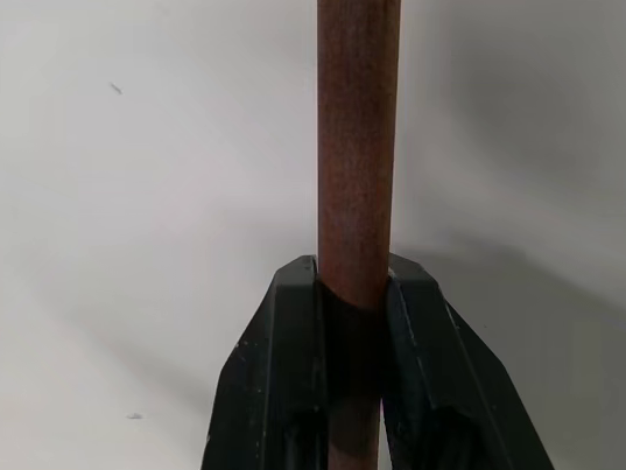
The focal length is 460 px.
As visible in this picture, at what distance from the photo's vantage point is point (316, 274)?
0.081 m

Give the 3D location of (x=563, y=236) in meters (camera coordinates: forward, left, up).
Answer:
(0.100, -0.054, 0.000)

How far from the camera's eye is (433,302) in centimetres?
7.3

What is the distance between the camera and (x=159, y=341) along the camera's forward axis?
135 millimetres

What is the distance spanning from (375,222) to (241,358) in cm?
2.9

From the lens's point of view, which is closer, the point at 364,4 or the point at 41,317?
the point at 364,4

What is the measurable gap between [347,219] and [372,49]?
0.026 m

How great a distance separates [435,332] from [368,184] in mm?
24

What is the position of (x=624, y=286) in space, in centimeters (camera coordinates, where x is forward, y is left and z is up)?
(10.3, -6.8, -1.1)

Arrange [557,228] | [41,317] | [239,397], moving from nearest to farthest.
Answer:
[239,397], [557,228], [41,317]

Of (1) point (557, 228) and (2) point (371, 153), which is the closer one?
(2) point (371, 153)

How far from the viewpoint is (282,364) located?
64mm

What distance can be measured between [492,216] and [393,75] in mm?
44

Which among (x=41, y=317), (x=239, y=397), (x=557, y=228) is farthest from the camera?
(x=41, y=317)

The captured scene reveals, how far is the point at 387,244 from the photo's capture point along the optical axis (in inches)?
3.01

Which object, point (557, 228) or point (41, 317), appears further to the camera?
point (41, 317)

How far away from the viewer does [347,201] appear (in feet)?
0.239

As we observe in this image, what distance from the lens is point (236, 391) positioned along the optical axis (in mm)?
63

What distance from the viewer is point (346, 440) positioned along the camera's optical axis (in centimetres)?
8.3

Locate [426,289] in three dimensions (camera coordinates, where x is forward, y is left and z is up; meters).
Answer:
(0.076, -0.018, -0.009)

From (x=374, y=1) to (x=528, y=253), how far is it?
0.213 feet

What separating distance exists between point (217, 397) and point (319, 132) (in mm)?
42

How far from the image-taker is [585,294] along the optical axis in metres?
0.104
